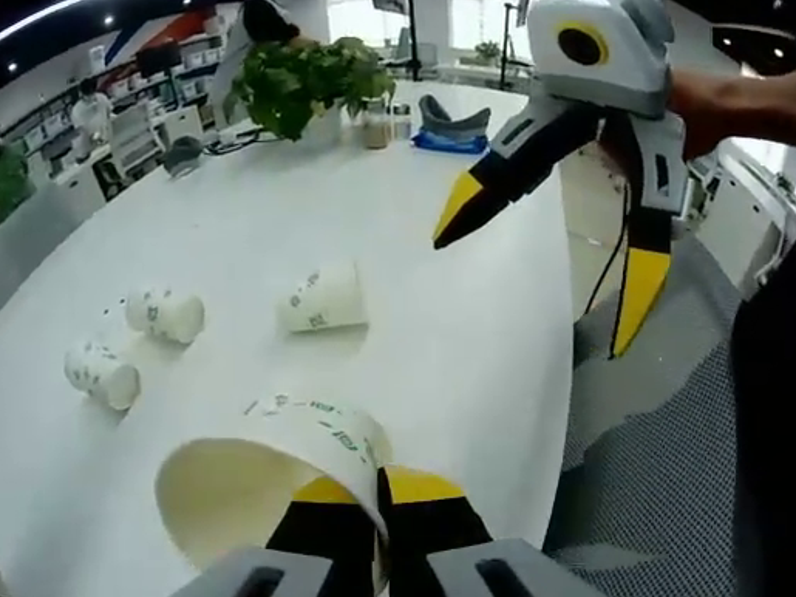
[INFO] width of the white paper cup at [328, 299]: 55 mm
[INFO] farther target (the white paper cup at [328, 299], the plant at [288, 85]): the plant
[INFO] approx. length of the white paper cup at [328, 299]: 80 mm
